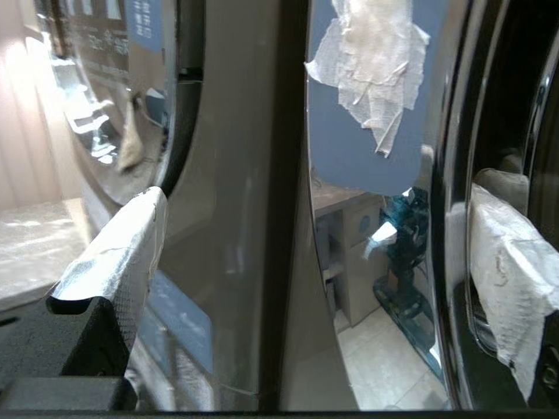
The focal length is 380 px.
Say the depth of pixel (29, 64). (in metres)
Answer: about 1.210 m
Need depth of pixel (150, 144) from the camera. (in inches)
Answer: about 16.2 in
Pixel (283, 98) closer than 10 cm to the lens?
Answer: no
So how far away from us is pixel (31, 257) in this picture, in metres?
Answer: about 1.113 m
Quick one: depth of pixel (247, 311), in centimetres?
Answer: about 38.8 cm
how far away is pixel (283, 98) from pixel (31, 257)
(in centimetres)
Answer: about 112.8 cm
